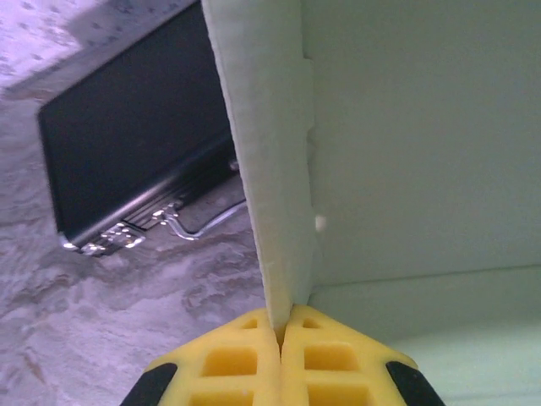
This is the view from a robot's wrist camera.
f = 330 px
gripper advance to level with the box at pixel 385,117: 0.04 m
finger alignment to the box at pixel 385,117: 0.03 m to the right and 0.05 m up
fingertips to the black case at pixel 136,137: 0.29 m
approach-axis distance from the fingertips to the metal handle at pixel 170,216: 0.22 m
lateral correction for the metal handle at pixel 170,216: left
